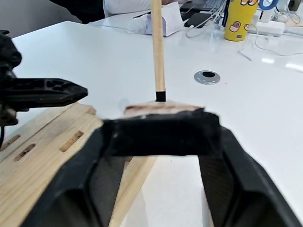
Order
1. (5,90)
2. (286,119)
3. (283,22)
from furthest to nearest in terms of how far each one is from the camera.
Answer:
(283,22) > (286,119) > (5,90)

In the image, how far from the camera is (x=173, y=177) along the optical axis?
19.2cm

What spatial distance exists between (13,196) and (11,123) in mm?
82

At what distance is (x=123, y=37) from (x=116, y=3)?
37.3 centimetres

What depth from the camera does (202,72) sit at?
369 millimetres

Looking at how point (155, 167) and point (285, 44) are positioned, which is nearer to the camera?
point (155, 167)

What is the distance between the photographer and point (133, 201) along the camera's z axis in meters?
0.17

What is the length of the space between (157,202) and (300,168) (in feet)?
0.62

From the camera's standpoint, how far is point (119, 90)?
1.108 feet

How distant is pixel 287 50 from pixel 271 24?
0.17 m

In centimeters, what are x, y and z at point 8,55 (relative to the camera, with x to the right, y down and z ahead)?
(-15.2, -6.2, 17.0)

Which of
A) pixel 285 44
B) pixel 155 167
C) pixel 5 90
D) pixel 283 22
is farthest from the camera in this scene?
pixel 283 22

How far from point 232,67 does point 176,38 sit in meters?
0.26

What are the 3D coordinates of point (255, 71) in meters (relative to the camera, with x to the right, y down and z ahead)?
(0.253, -0.102, 0.368)

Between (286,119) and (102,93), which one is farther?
(102,93)

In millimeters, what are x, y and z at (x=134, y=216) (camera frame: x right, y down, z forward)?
(-18, 113, 164)

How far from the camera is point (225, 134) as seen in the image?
0.244 feet

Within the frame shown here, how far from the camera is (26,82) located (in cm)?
16.1

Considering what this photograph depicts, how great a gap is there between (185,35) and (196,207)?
574 millimetres

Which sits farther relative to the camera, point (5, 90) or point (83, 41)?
point (83, 41)

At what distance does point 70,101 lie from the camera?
0.17m

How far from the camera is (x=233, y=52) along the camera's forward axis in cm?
44.9

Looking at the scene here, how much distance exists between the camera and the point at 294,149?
0.21m
